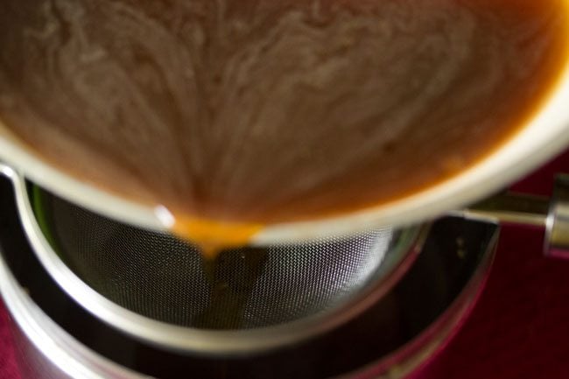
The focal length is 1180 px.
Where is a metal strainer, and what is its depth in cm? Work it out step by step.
Pixel: (208, 290)
Endpoints: (40, 258), (387, 290)
Size in pixels = √((387 − 40)² + (290 − 258)²) = 348 px
True size ≈ 7.0 cm
Distance = focal length × true size / size in pixels = 1180 × 7.0 / 348 = 23.7 cm
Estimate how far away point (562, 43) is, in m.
0.23
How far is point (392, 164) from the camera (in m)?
0.21
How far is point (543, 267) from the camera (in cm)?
28.5
